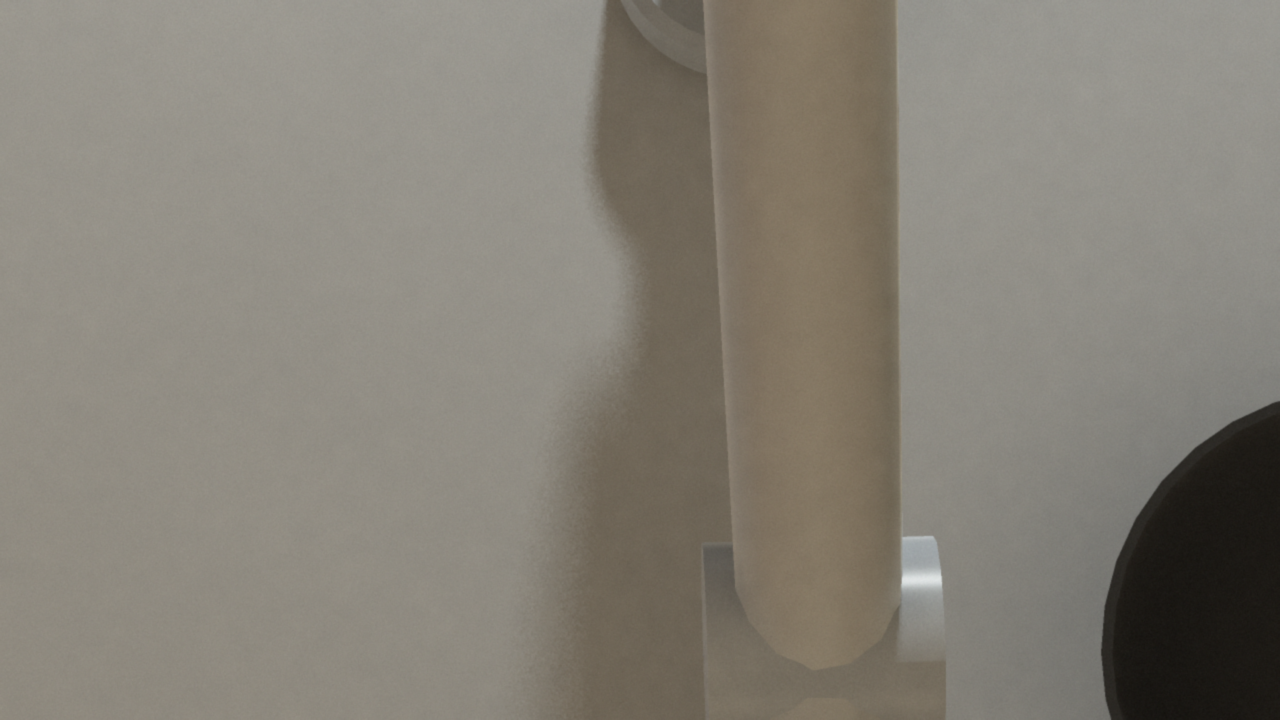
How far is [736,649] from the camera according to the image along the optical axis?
1067 millimetres

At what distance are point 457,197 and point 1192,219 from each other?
20.6cm

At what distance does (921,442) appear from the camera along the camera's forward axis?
119.4 cm

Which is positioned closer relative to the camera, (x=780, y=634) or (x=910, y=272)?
(x=780, y=634)

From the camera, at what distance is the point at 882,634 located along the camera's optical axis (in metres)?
1.066

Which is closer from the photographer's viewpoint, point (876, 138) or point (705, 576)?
point (876, 138)

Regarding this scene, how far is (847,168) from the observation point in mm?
937

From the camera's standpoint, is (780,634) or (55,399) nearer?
(780,634)

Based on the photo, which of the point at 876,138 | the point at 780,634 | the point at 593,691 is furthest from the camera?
the point at 593,691

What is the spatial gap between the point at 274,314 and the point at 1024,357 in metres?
0.210

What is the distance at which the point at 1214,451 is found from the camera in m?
1.138

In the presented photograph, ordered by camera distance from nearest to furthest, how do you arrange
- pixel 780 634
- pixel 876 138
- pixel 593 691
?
pixel 876 138 < pixel 780 634 < pixel 593 691

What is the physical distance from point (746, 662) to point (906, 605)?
0.139 feet

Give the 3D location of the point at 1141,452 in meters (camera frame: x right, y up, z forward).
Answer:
(0.140, -0.026, 1.194)

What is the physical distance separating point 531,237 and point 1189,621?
0.211m

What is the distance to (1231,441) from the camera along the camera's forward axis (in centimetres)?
114.2

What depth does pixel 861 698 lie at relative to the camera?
1.069 metres

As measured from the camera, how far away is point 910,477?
119.3 cm

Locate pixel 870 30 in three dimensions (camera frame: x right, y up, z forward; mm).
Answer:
(49, 70, 911)

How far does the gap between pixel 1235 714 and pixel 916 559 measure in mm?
146

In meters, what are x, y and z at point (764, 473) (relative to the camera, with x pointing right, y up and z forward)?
(0.030, -0.027, 1.017)

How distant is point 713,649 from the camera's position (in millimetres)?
1067

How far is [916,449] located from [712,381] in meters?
0.060
